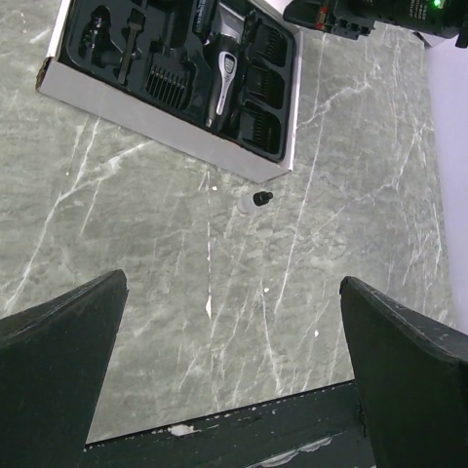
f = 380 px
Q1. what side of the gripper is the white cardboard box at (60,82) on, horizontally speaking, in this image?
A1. left

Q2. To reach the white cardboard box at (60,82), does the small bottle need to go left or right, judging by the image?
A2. left

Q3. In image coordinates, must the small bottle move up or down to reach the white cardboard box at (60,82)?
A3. up

